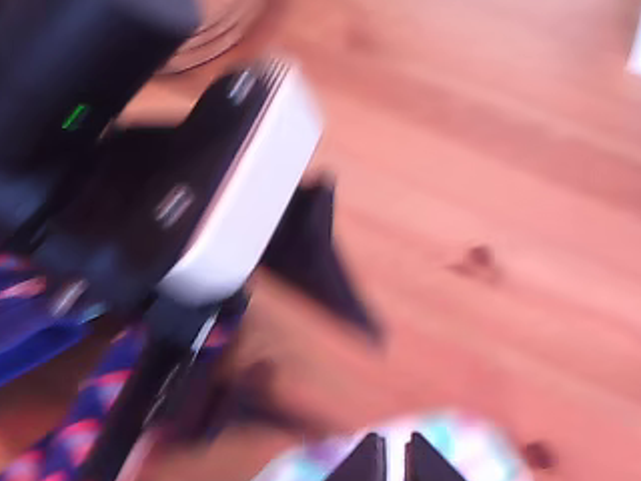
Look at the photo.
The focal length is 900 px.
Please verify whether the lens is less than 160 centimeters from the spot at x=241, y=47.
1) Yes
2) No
1)

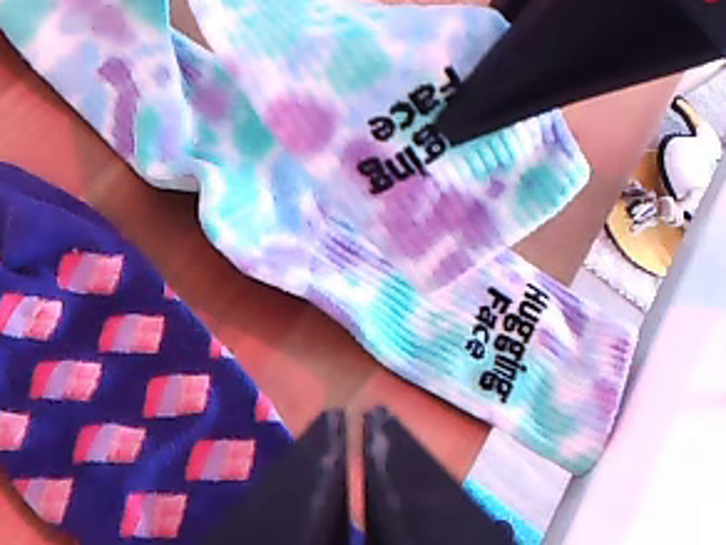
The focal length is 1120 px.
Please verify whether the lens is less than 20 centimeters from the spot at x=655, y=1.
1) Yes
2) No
2)

